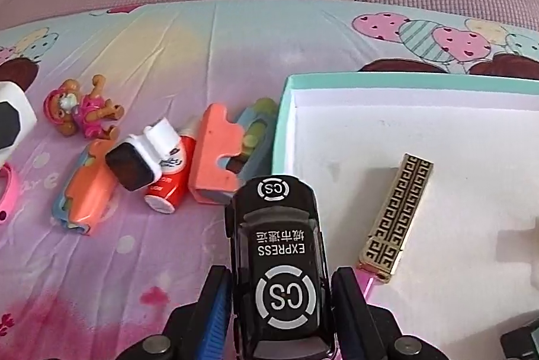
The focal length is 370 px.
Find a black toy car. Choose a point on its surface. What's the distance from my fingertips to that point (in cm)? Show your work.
Where the fingertips would meet: at (280, 281), depth ≈ 12.9 cm
Black toy car: at (272, 226), depth ≈ 11.3 cm
Forward = object depth - fingertip depth = 11.3 - 12.9 = -1.6 cm
Right of the fingertips ≈ -0.3 cm
Down from the fingertips ≈ -2.2 cm
Distance = √(forward² + right² + down²) = √((-1.6)² + (-0.3)² + (-2.2)²) = 2.7 cm
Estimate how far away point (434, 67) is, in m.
0.29
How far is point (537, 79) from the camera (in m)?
0.28
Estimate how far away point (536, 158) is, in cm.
22.2
